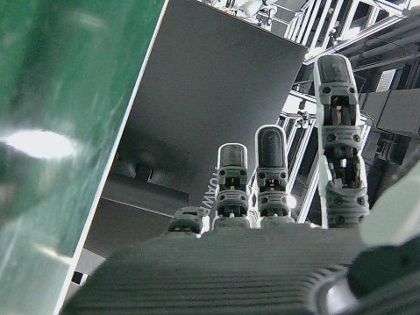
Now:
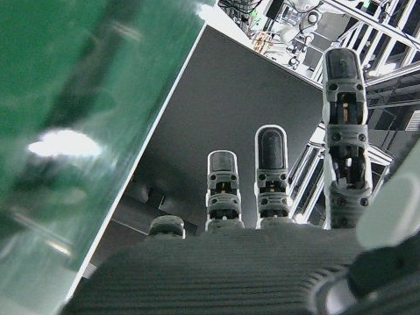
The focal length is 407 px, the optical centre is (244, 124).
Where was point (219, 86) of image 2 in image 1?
[194, 52]
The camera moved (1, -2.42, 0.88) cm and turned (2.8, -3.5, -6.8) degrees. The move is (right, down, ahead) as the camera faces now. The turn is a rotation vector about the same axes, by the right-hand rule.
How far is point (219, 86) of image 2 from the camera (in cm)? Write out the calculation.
In image 1: (194, 52)
Lens distortion: small
With the camera's turn undone = (194, 52) rotated by (-2.8, 3.5, 6.8) degrees = (227, 69)
Shift in y = 69 - 86 = -17 px
Pixels from centre = 69 - 124 = -55 px
Depth = (focal length * move down - pixels from centre * move ahead) / shift = (407 * (-2.42) - (-55) * 0.88) / (-17) = (-984.94 - (-48.4)) / (-17) = -936.54 / (-17) = 55.1 cm
